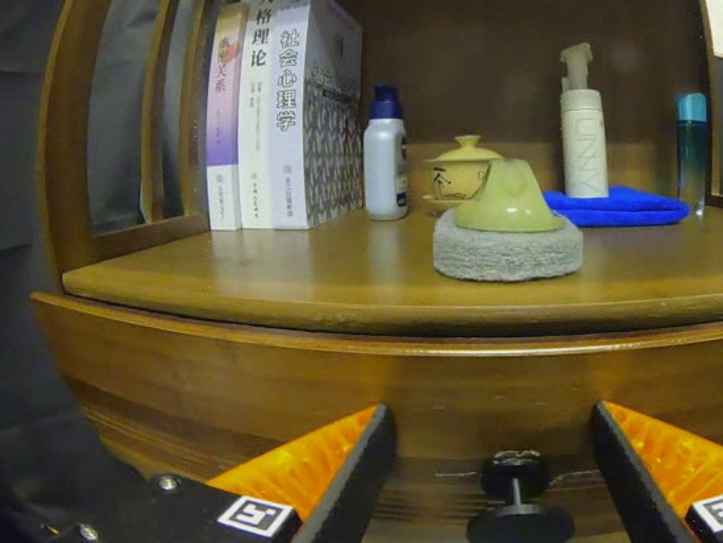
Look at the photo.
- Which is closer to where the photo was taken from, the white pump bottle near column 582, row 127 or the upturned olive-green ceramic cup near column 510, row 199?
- The upturned olive-green ceramic cup
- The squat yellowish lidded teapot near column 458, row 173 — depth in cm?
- 35.7 cm
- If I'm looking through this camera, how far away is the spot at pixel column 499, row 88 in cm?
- 43.1 cm
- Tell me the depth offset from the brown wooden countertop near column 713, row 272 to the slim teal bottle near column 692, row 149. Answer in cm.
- 16.0 cm
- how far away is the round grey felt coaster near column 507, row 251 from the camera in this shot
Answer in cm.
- 17.6 cm
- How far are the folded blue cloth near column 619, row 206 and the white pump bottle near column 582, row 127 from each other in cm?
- 11.9 cm
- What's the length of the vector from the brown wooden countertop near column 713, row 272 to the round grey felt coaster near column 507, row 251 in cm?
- 10.2 cm
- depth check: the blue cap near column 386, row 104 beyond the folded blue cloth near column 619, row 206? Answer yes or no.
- Yes
